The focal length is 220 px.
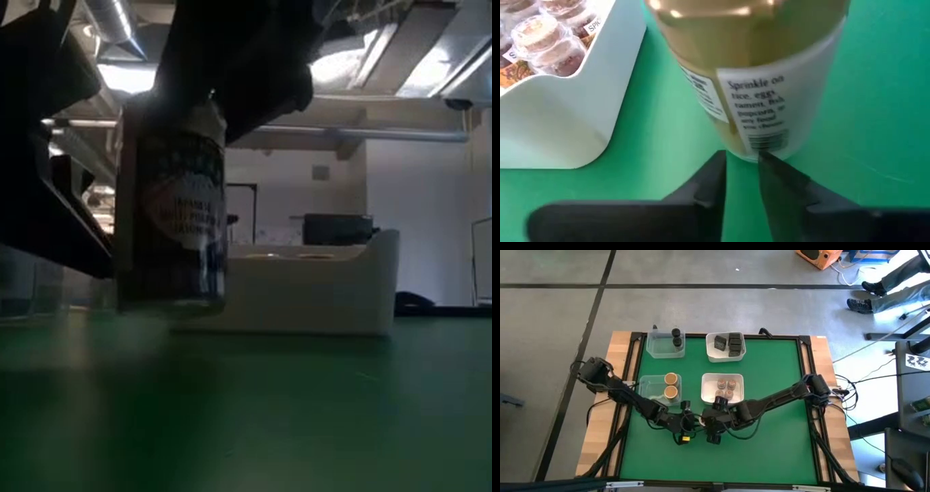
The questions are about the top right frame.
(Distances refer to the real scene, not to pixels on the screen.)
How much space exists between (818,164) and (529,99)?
16.7 centimetres

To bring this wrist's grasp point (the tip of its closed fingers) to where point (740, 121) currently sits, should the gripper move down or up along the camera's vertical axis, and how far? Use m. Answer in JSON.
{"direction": "up", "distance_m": 0.020}

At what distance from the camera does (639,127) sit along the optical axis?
17.2cm

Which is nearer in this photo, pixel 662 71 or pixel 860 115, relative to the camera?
pixel 860 115

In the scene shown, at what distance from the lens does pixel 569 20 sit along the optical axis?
17.4cm

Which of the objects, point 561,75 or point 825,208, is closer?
point 825,208

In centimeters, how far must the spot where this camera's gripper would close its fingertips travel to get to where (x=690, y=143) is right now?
6.1

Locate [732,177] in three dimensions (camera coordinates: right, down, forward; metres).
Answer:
(0.011, 0.036, 0.146)

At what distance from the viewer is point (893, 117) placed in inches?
6.31

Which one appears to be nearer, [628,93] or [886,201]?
[886,201]

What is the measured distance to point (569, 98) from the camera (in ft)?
0.402

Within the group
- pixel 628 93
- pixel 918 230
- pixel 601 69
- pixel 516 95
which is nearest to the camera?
pixel 918 230

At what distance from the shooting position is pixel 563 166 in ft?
0.493

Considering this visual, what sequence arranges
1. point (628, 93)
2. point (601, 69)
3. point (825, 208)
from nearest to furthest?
point (825, 208)
point (601, 69)
point (628, 93)

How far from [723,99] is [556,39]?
0.468ft

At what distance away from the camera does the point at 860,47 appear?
20.1cm

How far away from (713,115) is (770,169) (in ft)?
0.107

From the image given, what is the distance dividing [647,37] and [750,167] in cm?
17.7

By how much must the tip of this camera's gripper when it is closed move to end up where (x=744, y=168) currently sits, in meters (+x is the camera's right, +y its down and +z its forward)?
(0.009, 0.012, 0.039)

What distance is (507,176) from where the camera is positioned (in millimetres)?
159

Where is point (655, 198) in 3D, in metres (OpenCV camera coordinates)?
(-0.040, 0.049, 0.143)

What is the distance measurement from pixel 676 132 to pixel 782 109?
0.103 m

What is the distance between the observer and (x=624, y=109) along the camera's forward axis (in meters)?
0.184

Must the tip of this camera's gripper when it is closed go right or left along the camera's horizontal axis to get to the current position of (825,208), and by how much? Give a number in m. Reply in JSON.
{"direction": "right", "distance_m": 0.017}

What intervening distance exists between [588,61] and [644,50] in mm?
91

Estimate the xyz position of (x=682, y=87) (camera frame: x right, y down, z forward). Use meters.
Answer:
(-0.030, -0.032, 0.191)

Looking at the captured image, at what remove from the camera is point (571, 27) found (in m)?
0.176
